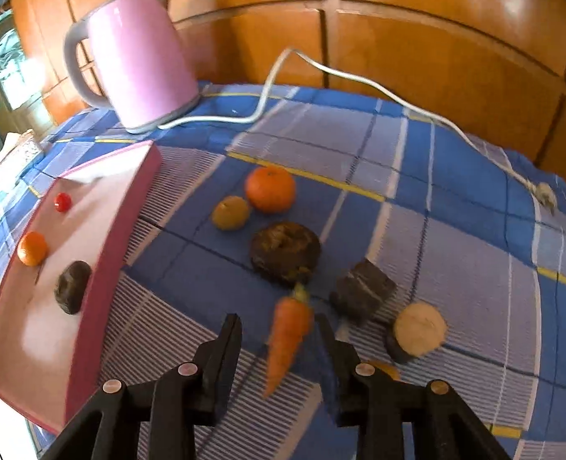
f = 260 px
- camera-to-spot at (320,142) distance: 273 mm.
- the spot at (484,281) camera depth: 158 mm.
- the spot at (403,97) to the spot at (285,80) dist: 203 mm.
